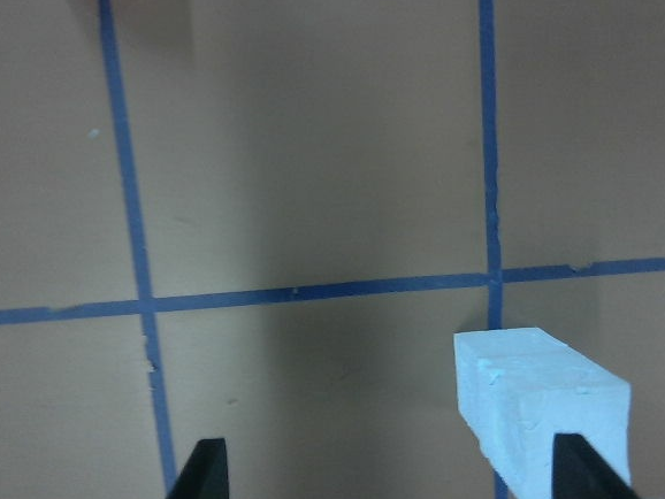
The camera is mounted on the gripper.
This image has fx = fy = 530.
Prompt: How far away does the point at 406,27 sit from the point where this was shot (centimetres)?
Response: 34.6 cm

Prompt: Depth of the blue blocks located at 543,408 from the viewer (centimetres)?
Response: 25.9 cm

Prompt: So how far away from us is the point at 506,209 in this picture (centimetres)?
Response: 36.4 cm

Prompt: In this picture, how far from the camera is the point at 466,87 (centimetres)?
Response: 35.2 cm

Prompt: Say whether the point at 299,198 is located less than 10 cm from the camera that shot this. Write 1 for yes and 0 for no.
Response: 0

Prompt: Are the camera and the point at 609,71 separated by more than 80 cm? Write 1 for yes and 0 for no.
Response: 0

